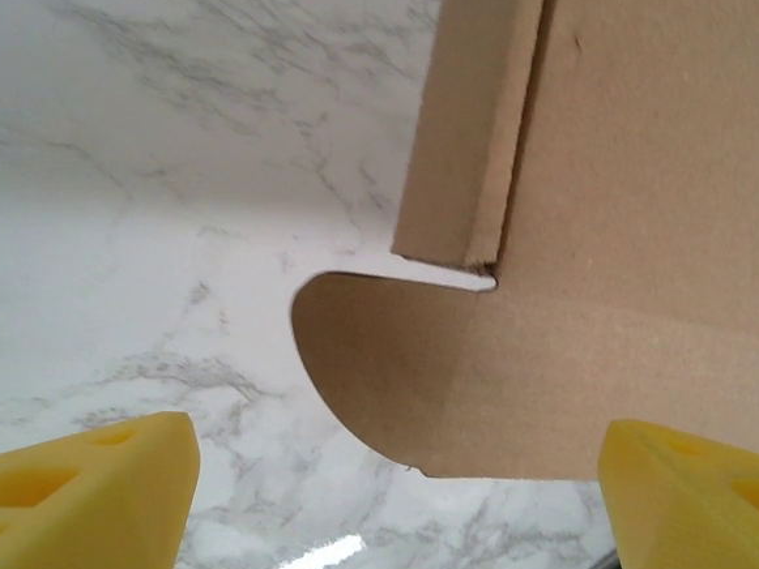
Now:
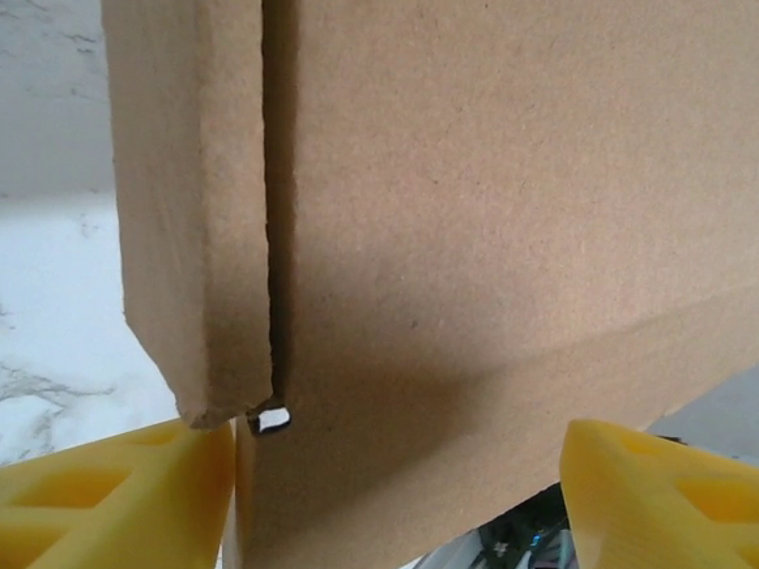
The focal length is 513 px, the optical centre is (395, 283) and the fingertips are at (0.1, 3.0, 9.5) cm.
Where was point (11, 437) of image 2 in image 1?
[215, 415]
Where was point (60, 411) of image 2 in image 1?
[247, 404]
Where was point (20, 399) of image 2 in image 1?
[224, 388]
